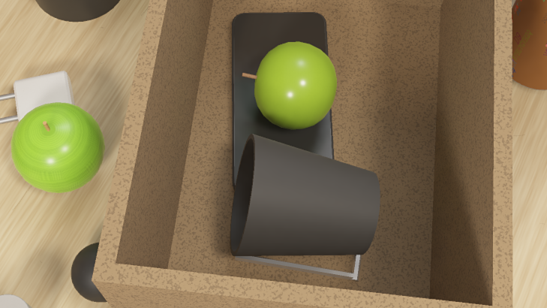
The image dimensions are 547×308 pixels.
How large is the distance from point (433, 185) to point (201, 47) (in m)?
0.199

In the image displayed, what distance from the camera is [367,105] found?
0.614 metres

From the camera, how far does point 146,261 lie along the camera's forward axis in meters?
0.475

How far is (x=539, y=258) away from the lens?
57.0 cm

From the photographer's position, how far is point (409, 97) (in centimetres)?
61.7

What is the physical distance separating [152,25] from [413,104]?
0.244 meters

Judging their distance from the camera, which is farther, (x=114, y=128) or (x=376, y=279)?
(x=114, y=128)

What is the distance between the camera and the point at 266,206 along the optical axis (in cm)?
49.9

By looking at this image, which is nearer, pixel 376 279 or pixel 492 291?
pixel 492 291

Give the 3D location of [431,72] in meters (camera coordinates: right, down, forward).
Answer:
(0.122, -0.063, 0.626)

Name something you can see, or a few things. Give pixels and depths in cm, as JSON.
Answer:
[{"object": "plug", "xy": [38, 93], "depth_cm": 59.6}, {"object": "hex key", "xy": [307, 267], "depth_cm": 55.8}, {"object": "cup", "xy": [301, 203], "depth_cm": 50.5}]

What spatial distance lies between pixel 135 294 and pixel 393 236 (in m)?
0.228

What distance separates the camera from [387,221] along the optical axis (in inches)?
22.70

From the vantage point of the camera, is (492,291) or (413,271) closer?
(492,291)

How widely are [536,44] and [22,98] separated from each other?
0.370 metres

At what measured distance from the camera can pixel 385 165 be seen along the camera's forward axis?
594 mm

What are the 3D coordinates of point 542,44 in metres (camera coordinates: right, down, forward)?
(0.189, -0.076, 0.569)

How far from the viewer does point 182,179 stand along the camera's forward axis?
587 mm
